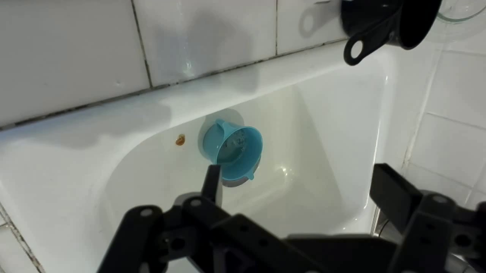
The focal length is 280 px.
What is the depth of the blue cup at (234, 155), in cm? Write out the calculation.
Physical size ≈ 10.6 cm
Edge pixels: (200, 146), (259, 162)
Apparent size = sqrt((259 - 200)^2 + (162 - 146)^2) = 61 px
Distance from the camera = focal length * physical size / apparent size = 280 * 10.6 / 61 = 48.7 cm
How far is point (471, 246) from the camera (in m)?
0.112
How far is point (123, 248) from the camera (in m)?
0.089
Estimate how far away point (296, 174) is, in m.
0.642
